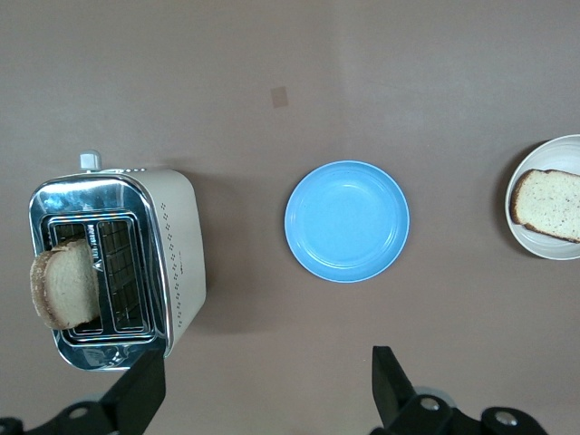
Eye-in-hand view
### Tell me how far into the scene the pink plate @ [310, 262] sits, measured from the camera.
pink plate not found

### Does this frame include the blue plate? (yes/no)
yes

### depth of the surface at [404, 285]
60.3cm

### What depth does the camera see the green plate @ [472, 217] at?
green plate not found

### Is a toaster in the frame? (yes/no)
yes

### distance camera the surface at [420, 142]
56.1cm

